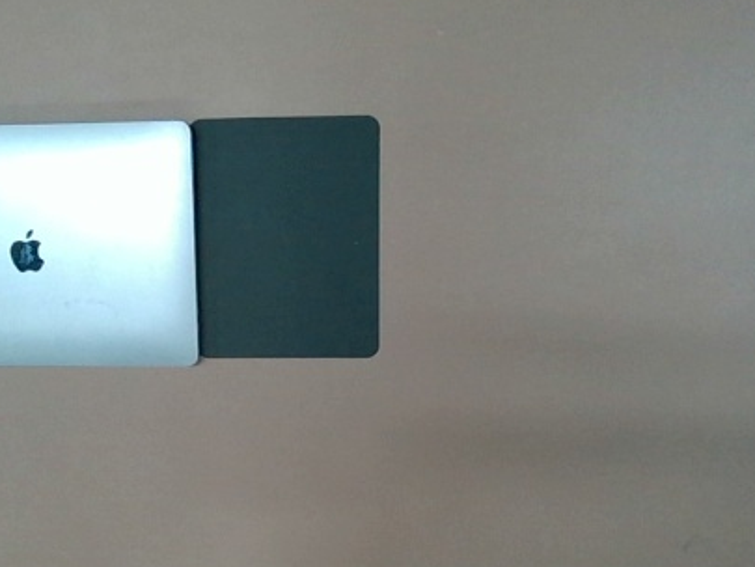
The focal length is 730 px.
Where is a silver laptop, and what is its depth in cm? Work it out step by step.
Location: (27, 245)
Opposite edges: (22, 126), (27, 365)
Span in the image = √((27 - 22)² + (365 - 126)²) = 239 px
Actual span ≈ 20.9 cm
Depth = focal length × actual span / span in the image = 730 × 20.9 / 239 = 63.8 cm
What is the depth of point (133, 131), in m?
0.613
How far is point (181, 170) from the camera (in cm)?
61.6
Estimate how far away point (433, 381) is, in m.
0.649
